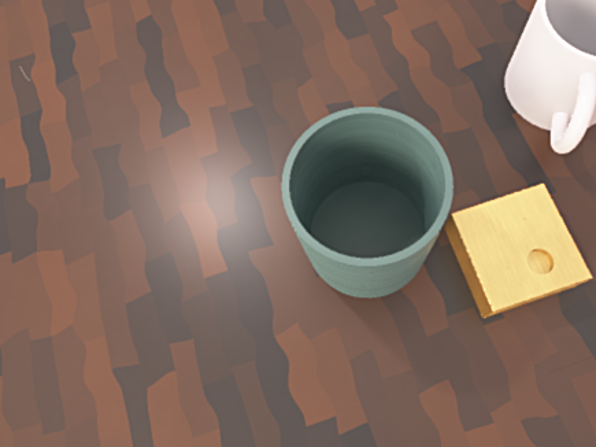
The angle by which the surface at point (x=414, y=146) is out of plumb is 0 deg.
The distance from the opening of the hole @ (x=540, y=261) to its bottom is 0.6 centimeters.
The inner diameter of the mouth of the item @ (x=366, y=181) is 7.7 centimeters.
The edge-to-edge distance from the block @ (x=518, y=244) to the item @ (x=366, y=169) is 1.1 centimeters.
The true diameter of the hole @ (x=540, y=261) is 1.5 centimeters.
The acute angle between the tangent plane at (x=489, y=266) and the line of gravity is 90 deg.
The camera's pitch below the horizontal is 71 deg.
